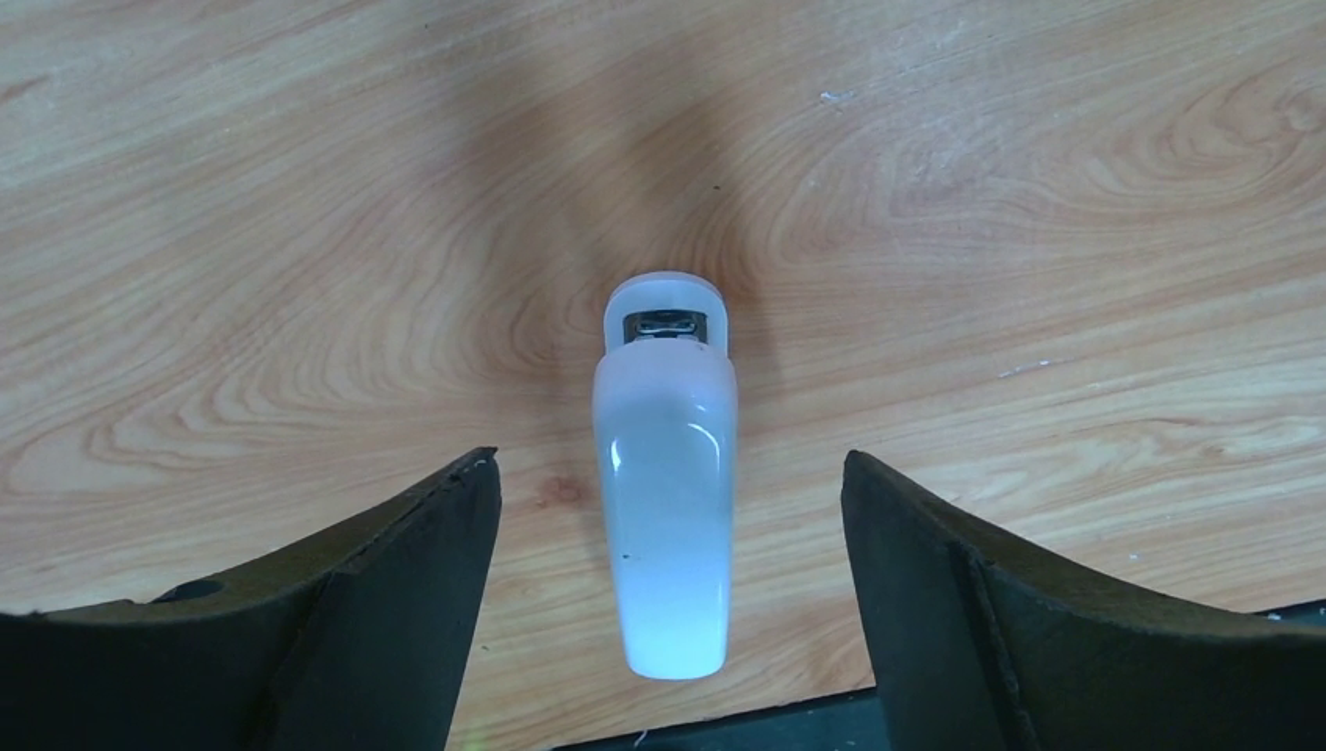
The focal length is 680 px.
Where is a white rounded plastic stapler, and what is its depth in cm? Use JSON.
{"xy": [665, 379], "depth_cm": 12.6}
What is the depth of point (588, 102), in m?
0.14
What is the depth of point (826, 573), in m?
0.21
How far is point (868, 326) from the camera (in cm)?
17.2
